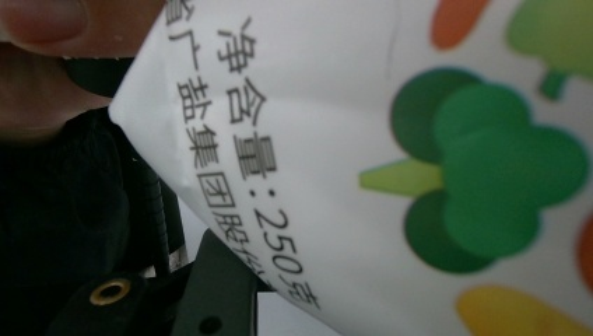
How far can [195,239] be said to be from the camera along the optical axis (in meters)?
0.311

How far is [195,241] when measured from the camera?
1.020 ft
